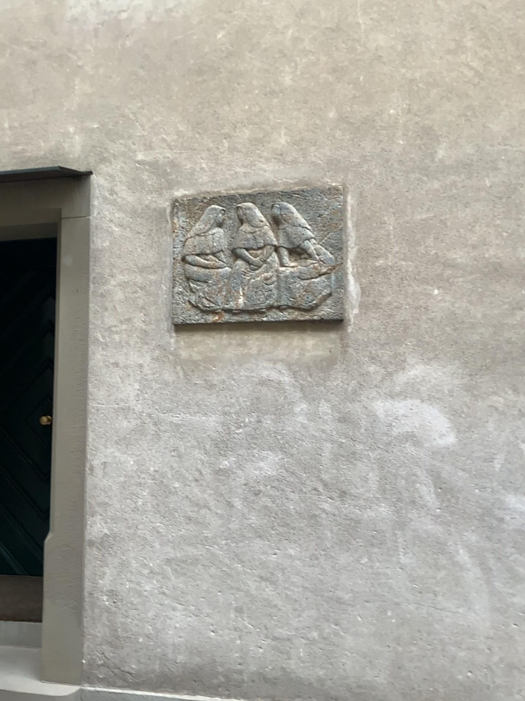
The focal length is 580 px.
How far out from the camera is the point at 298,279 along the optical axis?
251 centimetres

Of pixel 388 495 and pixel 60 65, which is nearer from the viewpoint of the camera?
pixel 388 495

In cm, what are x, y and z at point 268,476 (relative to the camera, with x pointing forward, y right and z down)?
(250, 3, 57)

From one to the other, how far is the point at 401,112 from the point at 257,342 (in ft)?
3.87

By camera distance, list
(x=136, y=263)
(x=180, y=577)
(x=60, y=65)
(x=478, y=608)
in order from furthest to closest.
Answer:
(x=60, y=65) > (x=136, y=263) > (x=180, y=577) > (x=478, y=608)

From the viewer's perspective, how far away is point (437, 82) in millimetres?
2502

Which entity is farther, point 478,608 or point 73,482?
point 73,482

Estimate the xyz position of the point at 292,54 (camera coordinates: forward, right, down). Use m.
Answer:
(2.65, 0.14, -1.31)

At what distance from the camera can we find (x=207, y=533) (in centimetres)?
253

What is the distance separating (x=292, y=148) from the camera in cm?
261

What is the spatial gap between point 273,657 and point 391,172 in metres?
2.11

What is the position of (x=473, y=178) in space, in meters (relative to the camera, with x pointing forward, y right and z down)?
(2.44, 0.89, -0.69)

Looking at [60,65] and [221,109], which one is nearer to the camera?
[221,109]

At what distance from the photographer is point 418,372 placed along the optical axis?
2.41 m

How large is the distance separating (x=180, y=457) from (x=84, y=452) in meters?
0.46

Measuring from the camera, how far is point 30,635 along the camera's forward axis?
301cm

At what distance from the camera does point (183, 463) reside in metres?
2.58

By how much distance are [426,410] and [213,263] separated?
112cm

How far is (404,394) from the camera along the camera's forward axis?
2.41 meters

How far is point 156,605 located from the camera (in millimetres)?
2549

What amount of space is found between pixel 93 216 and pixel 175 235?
443 millimetres

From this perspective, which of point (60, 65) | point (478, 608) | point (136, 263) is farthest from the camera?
point (60, 65)

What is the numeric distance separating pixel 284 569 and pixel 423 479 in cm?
70
